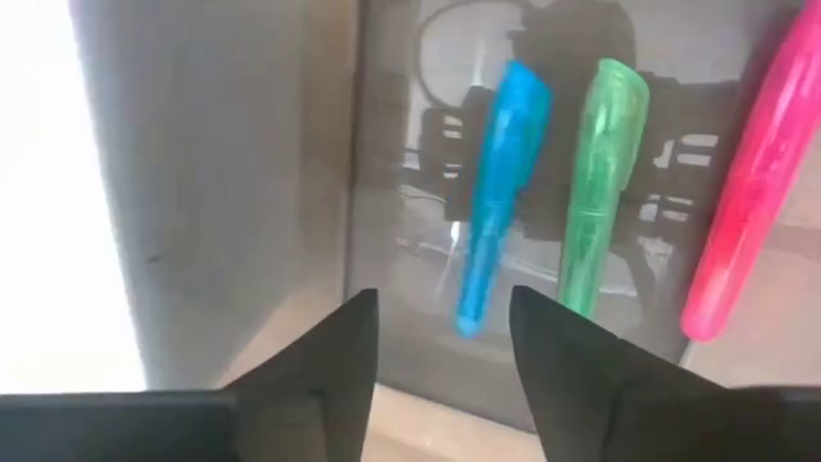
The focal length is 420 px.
Input: Suppose a camera move to centre the green marker near (x=602, y=181) is too large. Which side of centre will the green marker near (x=602, y=181) end up on, left or right?
Output: left
Input: Suppose I rotate this shot 90° clockwise to make it portrait. Will the green marker near (x=602, y=181) sit higher or lower in the frame than the pink marker near (x=751, y=193)?
Output: higher
Input: Putting the blue marker near (x=499, y=193) and the pink marker near (x=751, y=193) in a lunchbox without changing their sideways order in the image, on which side does the blue marker near (x=499, y=193) end up: right or left?
Output: left
